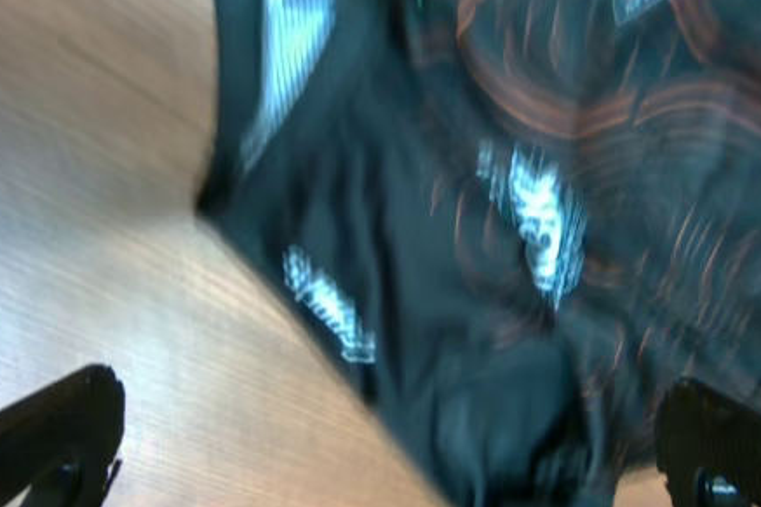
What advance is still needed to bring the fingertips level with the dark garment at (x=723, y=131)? 20.3 cm
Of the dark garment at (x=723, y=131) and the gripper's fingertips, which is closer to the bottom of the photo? the gripper's fingertips
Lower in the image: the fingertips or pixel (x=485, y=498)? pixel (x=485, y=498)
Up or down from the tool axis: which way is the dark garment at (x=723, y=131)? down
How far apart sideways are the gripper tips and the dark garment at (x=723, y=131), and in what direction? 17.0 cm to the right
